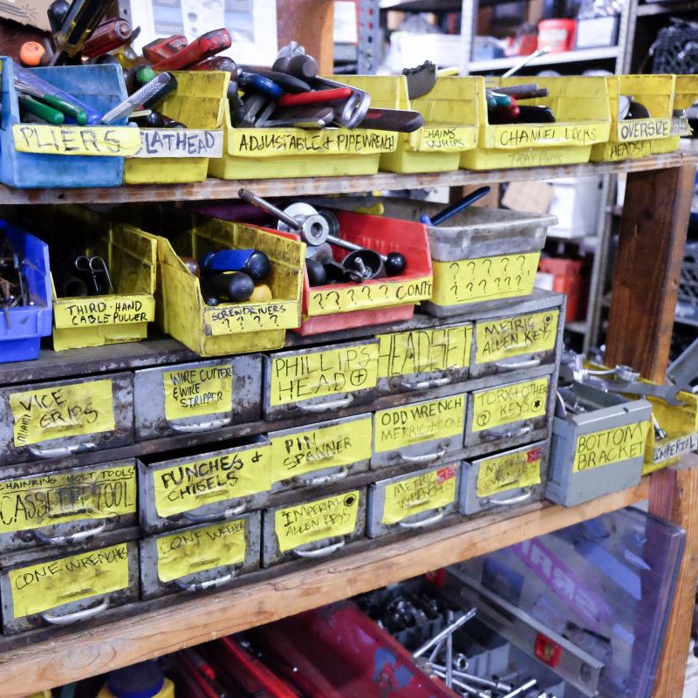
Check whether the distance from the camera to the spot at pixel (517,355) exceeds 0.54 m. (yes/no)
Yes
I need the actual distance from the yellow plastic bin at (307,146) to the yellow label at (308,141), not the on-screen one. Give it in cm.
0.4 cm
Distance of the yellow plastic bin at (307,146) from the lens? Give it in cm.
108.5 cm
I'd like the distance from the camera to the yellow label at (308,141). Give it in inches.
42.7 in
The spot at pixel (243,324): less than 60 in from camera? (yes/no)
Yes
